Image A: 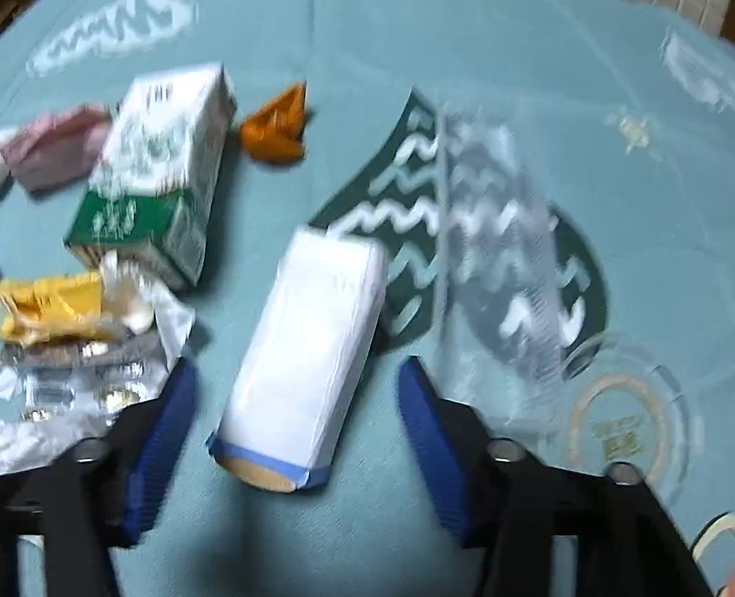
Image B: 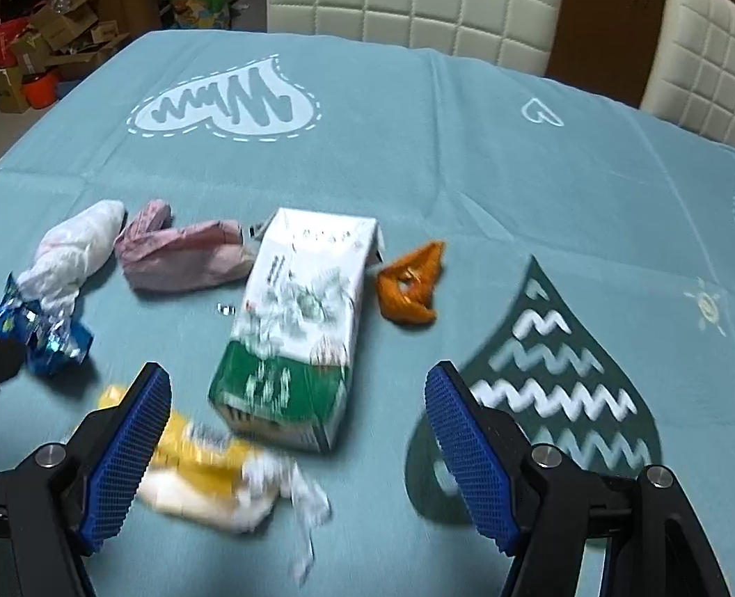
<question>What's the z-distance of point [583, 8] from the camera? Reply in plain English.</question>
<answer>The camera is 131.1 cm from point [583, 8].</answer>
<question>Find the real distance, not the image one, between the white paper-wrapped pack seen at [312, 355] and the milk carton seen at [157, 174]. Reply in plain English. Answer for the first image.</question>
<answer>About 9.3 cm apart.</answer>
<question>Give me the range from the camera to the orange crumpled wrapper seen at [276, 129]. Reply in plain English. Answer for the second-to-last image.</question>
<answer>Somewhere near 19.5 cm.</answer>
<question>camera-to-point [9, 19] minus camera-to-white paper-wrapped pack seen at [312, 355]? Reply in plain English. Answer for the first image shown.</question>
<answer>104.6 cm.</answer>
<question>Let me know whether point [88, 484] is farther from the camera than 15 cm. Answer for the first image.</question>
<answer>nope</answer>
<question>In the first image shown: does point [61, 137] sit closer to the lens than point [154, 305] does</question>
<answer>nope</answer>
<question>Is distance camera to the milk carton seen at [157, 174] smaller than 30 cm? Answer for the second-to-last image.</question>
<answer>yep</answer>
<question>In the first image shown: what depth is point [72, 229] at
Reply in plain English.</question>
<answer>Around 13.3 cm.</answer>
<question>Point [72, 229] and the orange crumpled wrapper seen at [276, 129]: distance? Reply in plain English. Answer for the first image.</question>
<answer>Best guess: 10.8 cm.</answer>
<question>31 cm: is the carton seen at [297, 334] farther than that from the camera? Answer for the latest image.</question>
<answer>nope</answer>
